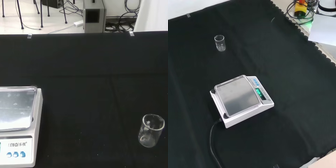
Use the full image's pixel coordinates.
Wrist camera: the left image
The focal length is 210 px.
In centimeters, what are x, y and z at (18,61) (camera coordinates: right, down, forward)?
(-26.6, -9.0, 86.1)

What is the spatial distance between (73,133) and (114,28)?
202.3 cm

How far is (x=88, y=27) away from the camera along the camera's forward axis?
229.3 centimetres

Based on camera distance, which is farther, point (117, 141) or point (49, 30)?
point (49, 30)

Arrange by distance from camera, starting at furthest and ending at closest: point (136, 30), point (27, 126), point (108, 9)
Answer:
point (108, 9) > point (136, 30) > point (27, 126)

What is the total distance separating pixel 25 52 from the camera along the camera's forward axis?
3.009 ft

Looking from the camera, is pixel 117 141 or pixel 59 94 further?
pixel 59 94

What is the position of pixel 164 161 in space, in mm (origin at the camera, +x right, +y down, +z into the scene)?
(201, 195, 550)

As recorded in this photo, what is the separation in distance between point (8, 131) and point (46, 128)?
0.12 metres

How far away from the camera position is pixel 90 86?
29.89 inches

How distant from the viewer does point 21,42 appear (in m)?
0.98

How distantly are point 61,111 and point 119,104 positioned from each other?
0.613 feet

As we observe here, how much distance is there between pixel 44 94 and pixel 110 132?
25.9 cm

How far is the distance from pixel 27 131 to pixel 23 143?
0.03 meters

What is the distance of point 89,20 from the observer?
2.25m

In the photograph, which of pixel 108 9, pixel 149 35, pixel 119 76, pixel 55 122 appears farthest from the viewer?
pixel 108 9

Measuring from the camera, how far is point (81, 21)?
8.548 feet

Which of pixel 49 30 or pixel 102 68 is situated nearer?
pixel 102 68

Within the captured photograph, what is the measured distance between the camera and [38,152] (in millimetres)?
555

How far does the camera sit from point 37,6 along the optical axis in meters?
3.02

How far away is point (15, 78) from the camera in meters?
0.78

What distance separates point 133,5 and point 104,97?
201.9 centimetres

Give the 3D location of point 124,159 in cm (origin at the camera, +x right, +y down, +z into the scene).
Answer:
(10.1, 19.2, 55.0)
